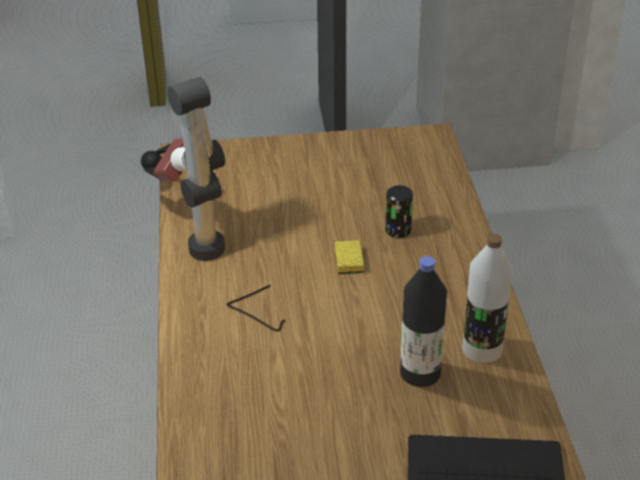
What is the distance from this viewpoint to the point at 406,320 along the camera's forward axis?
223.0 cm

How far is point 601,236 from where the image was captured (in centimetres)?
378.4

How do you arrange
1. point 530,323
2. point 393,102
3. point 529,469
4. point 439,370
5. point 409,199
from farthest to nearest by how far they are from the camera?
1. point 393,102
2. point 530,323
3. point 409,199
4. point 439,370
5. point 529,469

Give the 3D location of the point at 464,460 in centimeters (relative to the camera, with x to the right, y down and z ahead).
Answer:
(28.4, 43.4, 214.6)

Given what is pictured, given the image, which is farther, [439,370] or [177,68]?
[177,68]

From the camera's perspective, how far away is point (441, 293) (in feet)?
7.17

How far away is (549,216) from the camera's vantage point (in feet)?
12.72

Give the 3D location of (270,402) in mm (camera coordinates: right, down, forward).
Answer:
(-104, 341, 2291)

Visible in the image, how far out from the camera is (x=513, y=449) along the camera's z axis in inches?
85.27

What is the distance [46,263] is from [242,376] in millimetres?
1570

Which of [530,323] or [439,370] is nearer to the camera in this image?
[439,370]

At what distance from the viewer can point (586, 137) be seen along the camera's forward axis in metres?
4.17

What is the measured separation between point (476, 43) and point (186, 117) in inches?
63.91

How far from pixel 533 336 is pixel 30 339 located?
157.1cm

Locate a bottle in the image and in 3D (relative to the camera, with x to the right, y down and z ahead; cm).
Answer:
[423, 326], at (21.0, 17.5, 221.1)

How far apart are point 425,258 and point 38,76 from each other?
9.872ft

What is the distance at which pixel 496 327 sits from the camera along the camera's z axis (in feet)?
7.59

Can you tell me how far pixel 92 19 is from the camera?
16.822 ft
